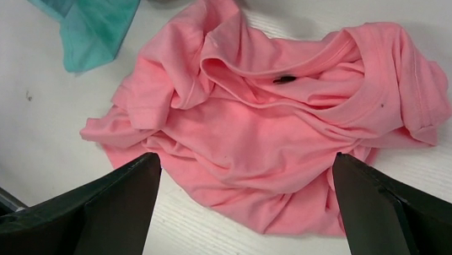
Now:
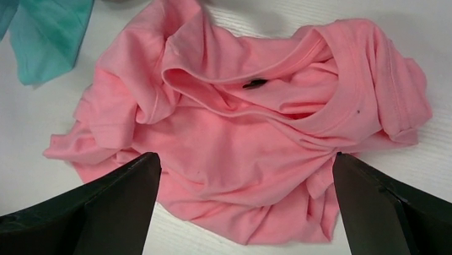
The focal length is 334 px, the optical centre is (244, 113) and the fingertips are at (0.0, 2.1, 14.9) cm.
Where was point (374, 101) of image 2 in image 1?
[398, 97]
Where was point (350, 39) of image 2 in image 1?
[377, 40]
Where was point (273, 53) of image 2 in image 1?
[303, 53]
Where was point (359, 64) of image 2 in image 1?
[385, 62]
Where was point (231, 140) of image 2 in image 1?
[258, 130]
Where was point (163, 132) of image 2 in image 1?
[193, 119]
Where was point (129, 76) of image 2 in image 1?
[170, 63]
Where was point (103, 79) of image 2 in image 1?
[143, 67]
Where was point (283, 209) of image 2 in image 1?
[303, 200]
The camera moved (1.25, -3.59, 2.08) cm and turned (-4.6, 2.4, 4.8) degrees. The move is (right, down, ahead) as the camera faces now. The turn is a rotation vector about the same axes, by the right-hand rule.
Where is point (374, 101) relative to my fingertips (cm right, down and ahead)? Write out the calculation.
Match in image 1: (398, 97)
Lens distortion: small
Without the rotation = (398, 97) rotated by (4.6, -2.4, -4.8) degrees = (380, 58)
Parallax in y = 58 - 101 = -43 px
Pixels from centre = 58 - 113 = -55 px
Depth = (focal length · move down - pixels from centre · move ahead) / parallax = (334 · (-3.59) - (-55) · 2.08) / (-43) = (-1199.06 - (-114.4)) / (-43) = -1084.66 / (-43) = 25.2 cm
Right of the camera = (x - centre x) · depth / focal length = (374 - 244) · 25.2 / 334 = 9.8 cm
Down from the camera = (y - centre y) · depth / focal length = (101 - 113) · 25.2 / 334 = -0.9 cm
Offset = (right, down, depth) - fingertips = (9.8, -0.9, 25.2) - (0.0, 2.1, 14.9) = (9.8, -3.0, 10.3) cm
Would closing now pinch that exact spot? no
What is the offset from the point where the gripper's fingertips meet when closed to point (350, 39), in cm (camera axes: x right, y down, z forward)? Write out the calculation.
Match in image 1: (377, 40)
Lens distortion: small
Without the rotation = (377, 40) rotated by (4.6, -2.4, -4.8) degrees = (356, 2)
Parallax in y = 2 - 39 = -37 px
Pixels from centre = 2 - 113 = -111 px
Depth = (focal length · move down - pixels from centre · move ahead) / parallax = (334 · (-3.59) - (-111) · 2.08) / (-37) = (-1199.06 - (-230.88)) / (-37) = -968.18 / (-37) = 26.2 cm
Right of the camera = (x - centre x) · depth / focal length = (350 - 244) · 26.2 / 334 = 8.3 cm
Down from the camera = (y - centre y) · depth / focal length = (39 - 113) · 26.2 / 334 = -5.8 cm
Offset = (right, down, depth) - fingertips = (8.3, -5.8, 26.2) - (0.0, 2.1, 14.9) = (8.3, -7.9, 11.3) cm
Would closing now pinch that exact spot? no
